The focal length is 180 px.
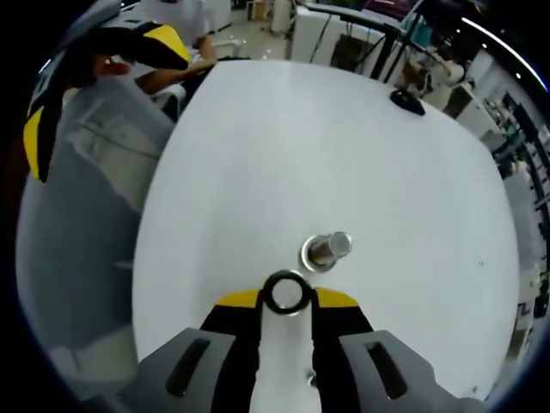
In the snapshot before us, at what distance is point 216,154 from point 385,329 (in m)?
0.296

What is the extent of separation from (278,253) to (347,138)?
7.51 inches

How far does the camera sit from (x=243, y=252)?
0.174m

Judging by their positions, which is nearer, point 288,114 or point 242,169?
point 242,169

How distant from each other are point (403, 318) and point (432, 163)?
28.3 cm

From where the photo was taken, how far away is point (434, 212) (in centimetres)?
21.4

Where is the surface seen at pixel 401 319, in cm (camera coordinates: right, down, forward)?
(14.4, 13.3, 15.5)

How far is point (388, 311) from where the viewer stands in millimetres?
159

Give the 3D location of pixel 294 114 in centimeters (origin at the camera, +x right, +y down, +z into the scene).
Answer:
(1.8, -14.6, 25.3)

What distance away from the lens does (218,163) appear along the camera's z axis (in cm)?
21.0

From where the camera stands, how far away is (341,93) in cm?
29.5

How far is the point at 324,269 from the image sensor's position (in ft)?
0.552

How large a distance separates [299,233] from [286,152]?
104 mm

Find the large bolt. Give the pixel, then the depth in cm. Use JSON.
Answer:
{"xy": [329, 249], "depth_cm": 11.7}

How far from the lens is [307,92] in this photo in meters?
0.282

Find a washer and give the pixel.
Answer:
(265, 293)

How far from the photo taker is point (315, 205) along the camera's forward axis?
0.654 feet

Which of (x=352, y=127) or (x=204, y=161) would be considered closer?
(x=204, y=161)

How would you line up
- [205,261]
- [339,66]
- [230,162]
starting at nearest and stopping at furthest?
[205,261] → [230,162] → [339,66]
